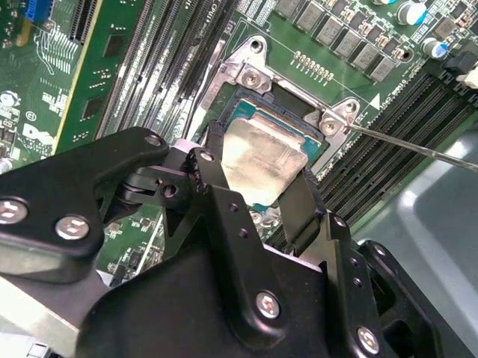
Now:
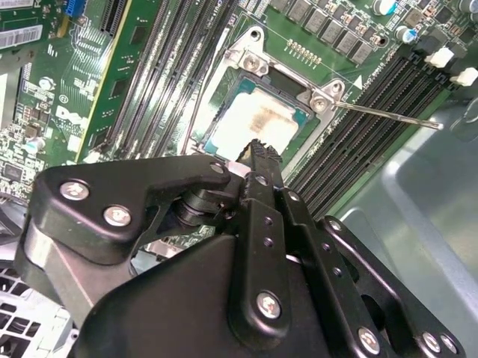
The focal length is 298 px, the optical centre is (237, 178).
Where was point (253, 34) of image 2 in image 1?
[254, 44]
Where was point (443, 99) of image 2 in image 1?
[472, 121]
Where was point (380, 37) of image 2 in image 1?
[403, 51]
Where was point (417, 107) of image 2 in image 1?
[442, 131]
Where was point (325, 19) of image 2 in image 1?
[340, 29]
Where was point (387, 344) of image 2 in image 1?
on the gripper
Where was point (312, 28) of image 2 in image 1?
[324, 39]
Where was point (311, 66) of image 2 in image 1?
[321, 82]
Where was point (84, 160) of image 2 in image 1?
hidden
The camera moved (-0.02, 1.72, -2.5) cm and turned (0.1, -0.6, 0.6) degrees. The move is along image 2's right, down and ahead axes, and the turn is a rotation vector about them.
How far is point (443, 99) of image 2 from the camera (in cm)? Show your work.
Match in image 1: (472, 121)
Lens distortion: small
Without the rotation = (472, 121) rotated by (-0.1, 0.6, -0.6) degrees = (476, 119)
Parallax in x = 476 − 443 = 33 px
Pixels from centre = 476 − 237 = 239 px
Depth = (focal length × move right − pixels from centre × move ahead) ÷ parallax = (298 × (-0.02) − 239 × (-2.5)) ÷ 33 = (-5.96 − (-597.5)) ÷ 33 = 591.54 ÷ 33 = 17.9 cm
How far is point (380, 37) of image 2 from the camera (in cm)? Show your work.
Match in image 1: (403, 51)
Lens distortion: small
Without the rotation = (403, 51) rotated by (-0.1, 0.6, -0.6) degrees = (406, 49)
Parallax in x = 406 − 380 = 26 px
Pixels from centre = 406 − 237 = 169 px
Depth = (focal length × move right − pixels from centre × move ahead) ÷ parallax = (298 × (-0.02) − 169 × (-2.5)) ÷ 26 = (-5.96 − (-422.5)) ÷ 26 = 416.54 ÷ 26 = 16.0 cm
